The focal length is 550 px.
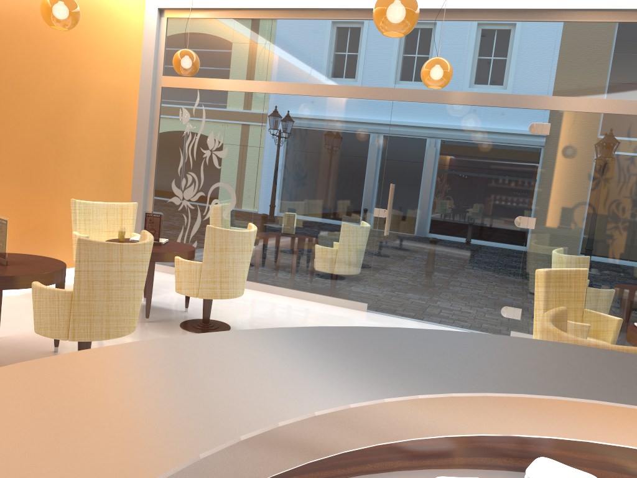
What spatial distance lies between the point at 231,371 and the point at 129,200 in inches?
271

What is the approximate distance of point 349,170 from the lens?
6586 mm

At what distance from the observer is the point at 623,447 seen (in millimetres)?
1437

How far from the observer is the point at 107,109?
22.8ft

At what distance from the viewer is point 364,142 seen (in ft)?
21.3

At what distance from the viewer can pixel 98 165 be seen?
694 cm

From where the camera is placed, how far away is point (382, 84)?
639 cm

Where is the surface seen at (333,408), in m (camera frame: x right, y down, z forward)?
(0.03, 0.32, 1.05)

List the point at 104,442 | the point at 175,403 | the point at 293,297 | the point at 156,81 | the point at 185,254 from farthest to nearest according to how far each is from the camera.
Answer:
the point at 156,81, the point at 293,297, the point at 185,254, the point at 175,403, the point at 104,442

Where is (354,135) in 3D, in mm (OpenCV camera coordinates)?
(431, -1227, 6536)

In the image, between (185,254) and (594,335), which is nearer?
(594,335)

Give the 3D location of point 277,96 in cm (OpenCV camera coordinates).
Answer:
(-51, -177, 685)

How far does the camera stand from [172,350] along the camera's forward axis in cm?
127

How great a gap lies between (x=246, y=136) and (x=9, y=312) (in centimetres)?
338

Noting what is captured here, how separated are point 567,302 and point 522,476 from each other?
12.0ft

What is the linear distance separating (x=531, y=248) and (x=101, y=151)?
5.27 metres

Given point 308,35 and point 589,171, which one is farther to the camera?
point 308,35

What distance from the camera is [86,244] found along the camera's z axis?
332 cm

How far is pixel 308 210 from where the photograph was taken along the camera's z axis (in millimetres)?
6802

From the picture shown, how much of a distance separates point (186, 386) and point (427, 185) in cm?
548

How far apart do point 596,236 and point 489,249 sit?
1.06m

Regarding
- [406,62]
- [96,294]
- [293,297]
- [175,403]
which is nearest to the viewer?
[175,403]
